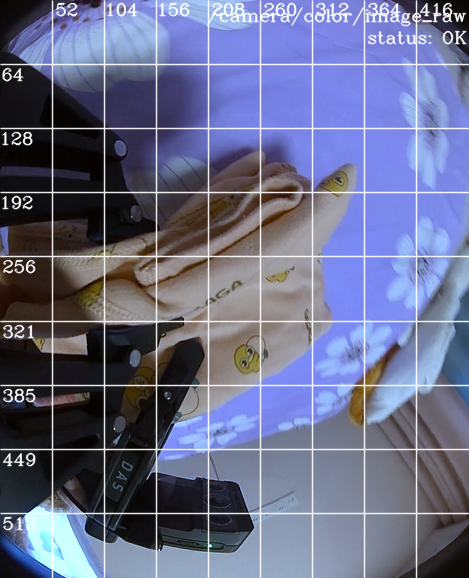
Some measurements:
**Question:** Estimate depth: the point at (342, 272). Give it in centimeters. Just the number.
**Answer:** 30.2

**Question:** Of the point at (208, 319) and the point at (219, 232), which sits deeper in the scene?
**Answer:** point at (208, 319)

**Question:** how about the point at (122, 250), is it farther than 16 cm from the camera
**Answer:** No

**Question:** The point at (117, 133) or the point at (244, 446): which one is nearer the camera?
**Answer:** point at (117, 133)

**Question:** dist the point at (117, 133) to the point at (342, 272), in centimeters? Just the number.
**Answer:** 32.0

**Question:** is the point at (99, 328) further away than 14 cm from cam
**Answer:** No

